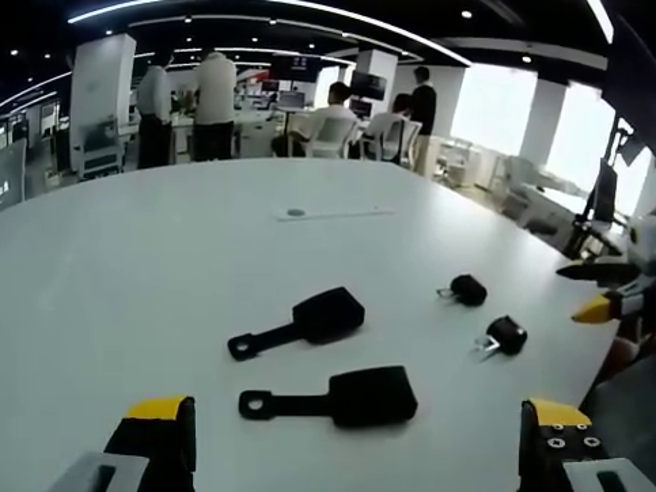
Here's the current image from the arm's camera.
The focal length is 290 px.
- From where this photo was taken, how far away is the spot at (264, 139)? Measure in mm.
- ~3099mm
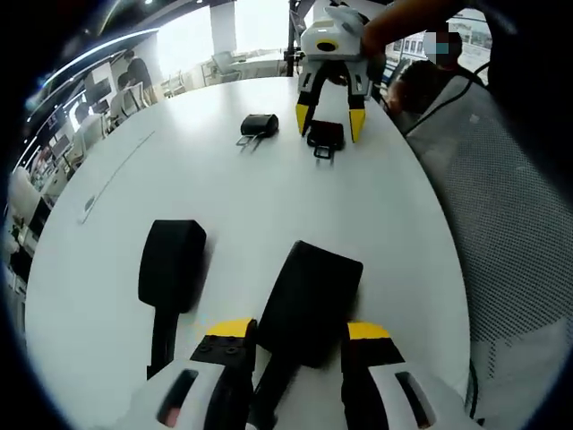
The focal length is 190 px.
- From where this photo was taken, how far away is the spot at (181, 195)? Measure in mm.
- ~192mm
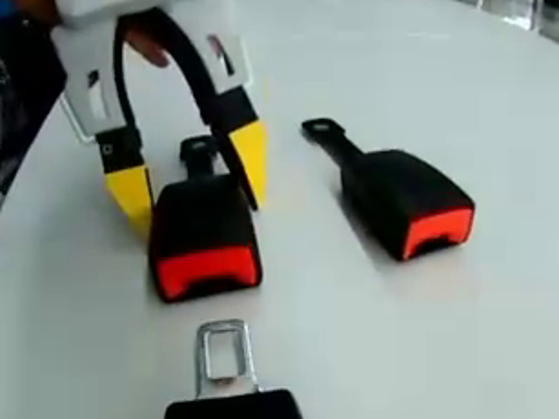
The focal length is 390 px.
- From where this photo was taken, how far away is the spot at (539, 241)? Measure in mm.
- ~204mm
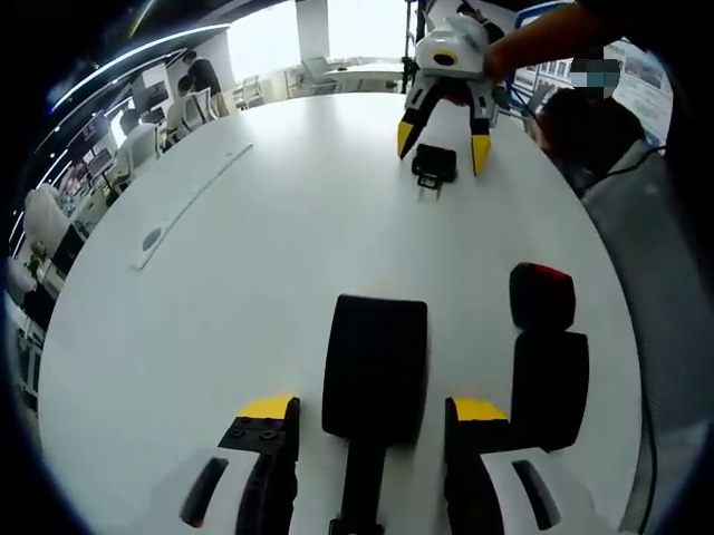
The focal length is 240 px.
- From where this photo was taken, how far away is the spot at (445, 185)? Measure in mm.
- ~236mm
